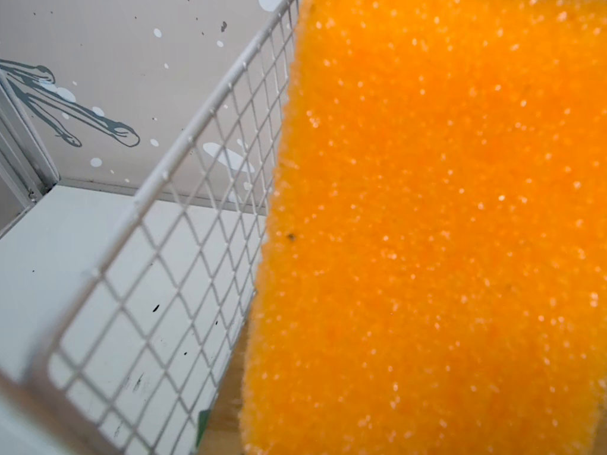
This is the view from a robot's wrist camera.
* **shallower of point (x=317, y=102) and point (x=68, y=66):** Point (x=317, y=102)
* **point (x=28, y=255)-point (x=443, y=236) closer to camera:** Point (x=443, y=236)
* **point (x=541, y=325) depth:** 5.9 cm
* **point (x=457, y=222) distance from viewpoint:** 6.0 cm
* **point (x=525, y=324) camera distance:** 5.9 cm
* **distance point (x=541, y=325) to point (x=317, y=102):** 4.9 cm
